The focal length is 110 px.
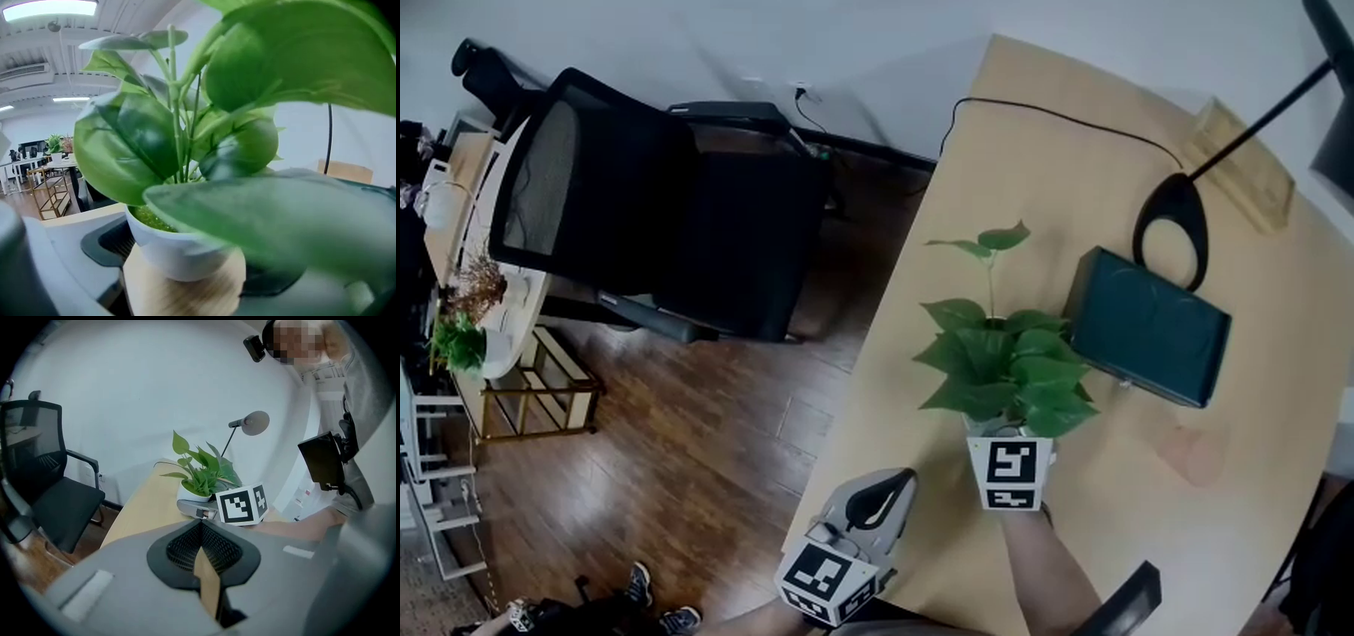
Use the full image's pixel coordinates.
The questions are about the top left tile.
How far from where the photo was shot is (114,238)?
0.06m

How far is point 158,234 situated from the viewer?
0.06 m

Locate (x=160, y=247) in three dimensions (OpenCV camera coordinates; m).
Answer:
(-0.028, 0.069, 0.064)

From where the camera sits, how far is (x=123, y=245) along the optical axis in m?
0.07

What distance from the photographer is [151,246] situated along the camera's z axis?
67mm

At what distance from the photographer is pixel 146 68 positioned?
124.1cm

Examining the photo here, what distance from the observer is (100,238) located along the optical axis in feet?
0.16

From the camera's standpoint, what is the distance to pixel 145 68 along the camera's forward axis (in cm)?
127.8

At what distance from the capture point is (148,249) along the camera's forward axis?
0.07 meters

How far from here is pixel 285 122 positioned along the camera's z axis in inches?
17.26

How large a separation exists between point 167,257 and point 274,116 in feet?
2.10

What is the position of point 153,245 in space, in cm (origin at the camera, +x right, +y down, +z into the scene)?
(-3.4, 6.9, 6.6)

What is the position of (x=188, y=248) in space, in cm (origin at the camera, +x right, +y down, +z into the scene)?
(-0.6, 6.7, 6.4)
